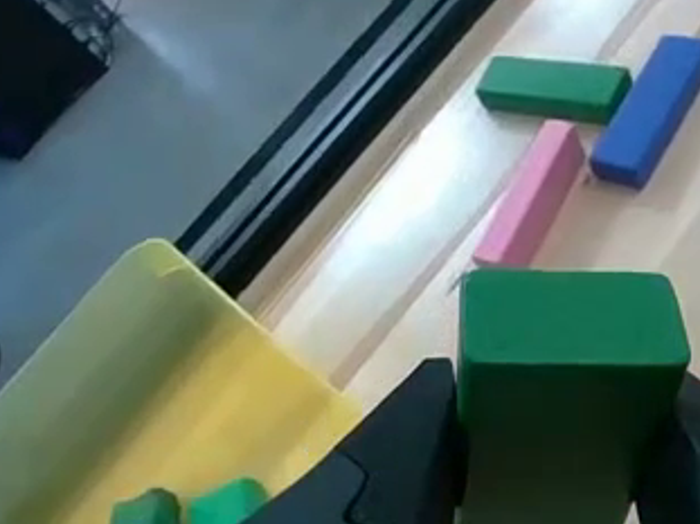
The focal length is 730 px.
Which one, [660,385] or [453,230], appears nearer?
[660,385]

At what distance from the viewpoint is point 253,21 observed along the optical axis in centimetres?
246.9

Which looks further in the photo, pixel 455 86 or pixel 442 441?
pixel 455 86

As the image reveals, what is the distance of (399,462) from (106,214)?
231.4 cm

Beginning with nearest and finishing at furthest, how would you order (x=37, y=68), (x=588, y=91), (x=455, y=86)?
1. (x=588, y=91)
2. (x=455, y=86)
3. (x=37, y=68)

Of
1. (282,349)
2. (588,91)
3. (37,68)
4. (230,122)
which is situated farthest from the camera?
(37,68)

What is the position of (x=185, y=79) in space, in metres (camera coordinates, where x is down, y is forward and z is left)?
(-0.588, 2.479, 0.515)

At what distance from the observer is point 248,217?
0.398 m

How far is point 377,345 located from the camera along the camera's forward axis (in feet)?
1.091

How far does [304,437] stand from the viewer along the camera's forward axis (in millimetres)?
326

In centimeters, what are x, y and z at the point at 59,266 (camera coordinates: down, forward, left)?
(1.4, 225.4, 81.5)

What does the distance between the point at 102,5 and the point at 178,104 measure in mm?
803

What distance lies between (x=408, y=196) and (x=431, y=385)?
284 mm

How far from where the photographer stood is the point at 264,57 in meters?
2.309

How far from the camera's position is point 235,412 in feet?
1.169

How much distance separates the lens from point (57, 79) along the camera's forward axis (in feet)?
8.986

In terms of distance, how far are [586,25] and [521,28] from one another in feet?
0.129

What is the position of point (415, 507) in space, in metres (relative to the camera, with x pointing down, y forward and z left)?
(0.021, 0.063, -0.006)

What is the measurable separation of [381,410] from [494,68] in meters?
0.310

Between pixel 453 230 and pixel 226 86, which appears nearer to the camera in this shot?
pixel 453 230

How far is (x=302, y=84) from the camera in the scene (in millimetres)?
2120

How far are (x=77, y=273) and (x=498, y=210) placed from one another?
80.52 inches

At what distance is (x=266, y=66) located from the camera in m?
2.269
